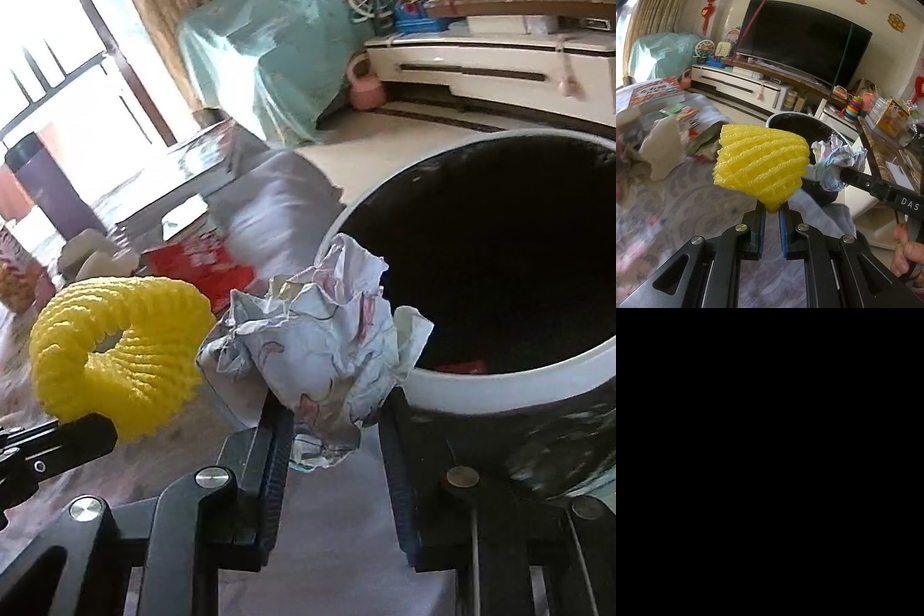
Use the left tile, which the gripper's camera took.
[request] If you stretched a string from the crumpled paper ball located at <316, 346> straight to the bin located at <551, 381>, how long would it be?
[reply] 0.09 meters
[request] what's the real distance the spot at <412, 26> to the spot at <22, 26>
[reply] 3.03 meters
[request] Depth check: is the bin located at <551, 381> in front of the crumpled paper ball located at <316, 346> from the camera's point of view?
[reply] no
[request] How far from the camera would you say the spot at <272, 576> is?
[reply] 0.15 meters
